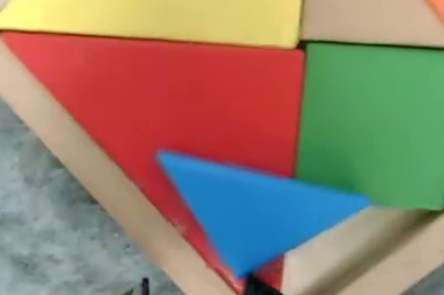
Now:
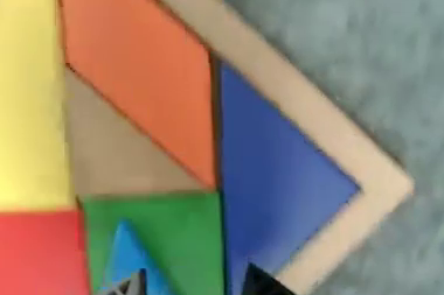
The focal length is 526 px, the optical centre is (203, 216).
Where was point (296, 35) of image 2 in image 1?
out of view
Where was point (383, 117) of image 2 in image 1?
out of view
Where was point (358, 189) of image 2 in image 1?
out of view
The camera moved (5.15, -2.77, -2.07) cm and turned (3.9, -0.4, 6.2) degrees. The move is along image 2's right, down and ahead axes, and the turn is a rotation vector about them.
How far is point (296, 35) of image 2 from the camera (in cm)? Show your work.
Match in image 1: out of view, so can't triangulate
Depth ≈ 13.1 cm
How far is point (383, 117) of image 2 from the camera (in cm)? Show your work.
Match in image 1: out of view, so can't triangulate
Depth ≈ 13.4 cm
